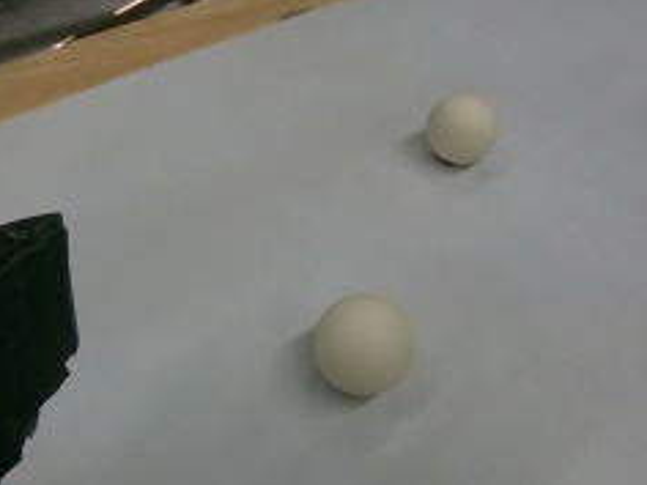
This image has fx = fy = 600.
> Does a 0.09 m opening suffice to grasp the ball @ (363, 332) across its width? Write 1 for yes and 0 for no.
1
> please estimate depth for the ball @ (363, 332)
Close to 0.223 m.
